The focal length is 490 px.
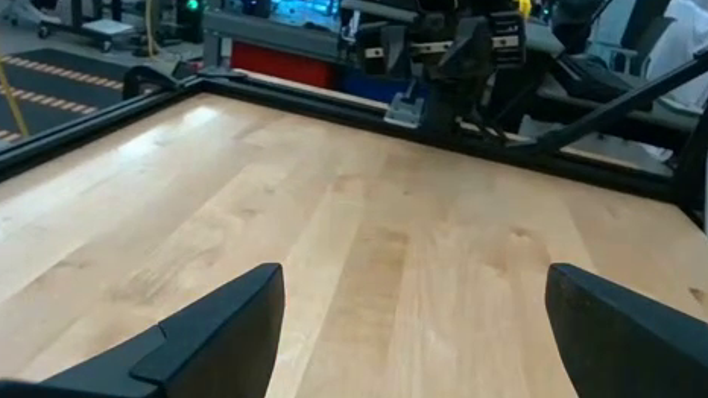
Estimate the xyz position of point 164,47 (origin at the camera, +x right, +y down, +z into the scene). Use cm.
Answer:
(-167.9, -134.3, 442.5)

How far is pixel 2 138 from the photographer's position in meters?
2.35

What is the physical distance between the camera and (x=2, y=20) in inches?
169.09

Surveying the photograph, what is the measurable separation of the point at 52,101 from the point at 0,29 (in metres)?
1.79

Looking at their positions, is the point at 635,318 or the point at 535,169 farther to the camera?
the point at 535,169

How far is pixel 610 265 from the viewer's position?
1.617 ft

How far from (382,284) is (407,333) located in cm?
5.7

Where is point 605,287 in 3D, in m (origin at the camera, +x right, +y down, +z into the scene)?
(0.047, 0.016, 0.089)

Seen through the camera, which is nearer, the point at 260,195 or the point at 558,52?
the point at 260,195

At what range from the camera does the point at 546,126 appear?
1007 mm

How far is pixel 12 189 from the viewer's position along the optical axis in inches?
16.45

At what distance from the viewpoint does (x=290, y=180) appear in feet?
1.76

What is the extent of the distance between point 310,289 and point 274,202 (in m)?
0.14

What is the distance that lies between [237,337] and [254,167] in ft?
1.57

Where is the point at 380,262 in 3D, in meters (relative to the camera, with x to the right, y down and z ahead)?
(0.023, 0.054, 0.421)

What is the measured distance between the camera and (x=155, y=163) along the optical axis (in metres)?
0.51

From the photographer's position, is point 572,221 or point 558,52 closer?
point 572,221

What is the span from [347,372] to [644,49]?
214.67 inches

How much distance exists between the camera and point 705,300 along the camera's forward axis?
463mm

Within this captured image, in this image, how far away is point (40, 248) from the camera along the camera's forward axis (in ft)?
1.16

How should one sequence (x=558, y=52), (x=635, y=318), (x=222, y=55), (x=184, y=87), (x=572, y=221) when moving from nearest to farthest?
(x=635, y=318) → (x=572, y=221) → (x=184, y=87) → (x=558, y=52) → (x=222, y=55)

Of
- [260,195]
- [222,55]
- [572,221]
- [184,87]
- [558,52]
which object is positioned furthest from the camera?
[222,55]

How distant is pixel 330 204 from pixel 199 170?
0.462 feet
